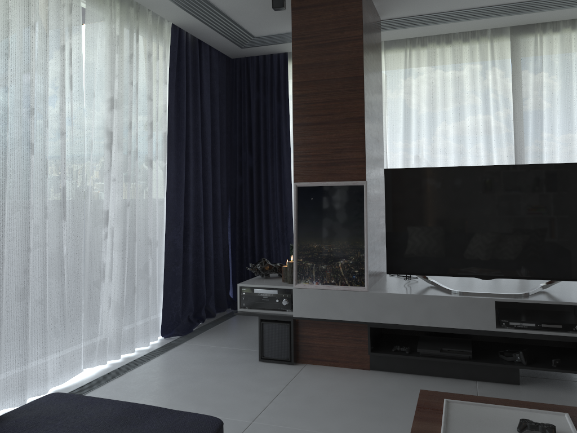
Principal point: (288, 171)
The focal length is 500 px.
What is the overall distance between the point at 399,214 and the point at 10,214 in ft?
7.60

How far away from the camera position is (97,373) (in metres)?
3.18

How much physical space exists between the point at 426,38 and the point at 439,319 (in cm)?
272

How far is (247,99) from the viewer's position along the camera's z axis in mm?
5075

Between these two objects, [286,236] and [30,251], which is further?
[286,236]

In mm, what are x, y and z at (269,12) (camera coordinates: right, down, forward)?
(-152, -1247, 3897)

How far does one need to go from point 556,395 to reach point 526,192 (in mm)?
1146

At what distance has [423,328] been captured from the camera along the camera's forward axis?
3.02 m

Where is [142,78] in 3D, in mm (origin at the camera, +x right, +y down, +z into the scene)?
(-1112, -713, 3800)

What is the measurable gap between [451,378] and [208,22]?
3170mm

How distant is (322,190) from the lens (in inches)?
131

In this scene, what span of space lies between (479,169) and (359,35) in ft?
3.82

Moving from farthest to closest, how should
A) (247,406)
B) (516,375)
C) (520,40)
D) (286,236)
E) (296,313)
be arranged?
(286,236)
(520,40)
(296,313)
(516,375)
(247,406)

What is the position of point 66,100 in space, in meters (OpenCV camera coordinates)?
(-1.36, -0.44, 3.05)

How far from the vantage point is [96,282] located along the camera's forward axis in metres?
3.24

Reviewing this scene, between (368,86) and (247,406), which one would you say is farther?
(368,86)

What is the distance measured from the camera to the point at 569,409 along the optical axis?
69.4 inches

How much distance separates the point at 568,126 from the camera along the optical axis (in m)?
4.13

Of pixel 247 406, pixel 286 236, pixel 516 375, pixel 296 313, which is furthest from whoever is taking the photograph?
pixel 286 236

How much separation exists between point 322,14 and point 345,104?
64 centimetres

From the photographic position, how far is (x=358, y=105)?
10.7 ft

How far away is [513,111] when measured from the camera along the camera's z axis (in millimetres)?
4324
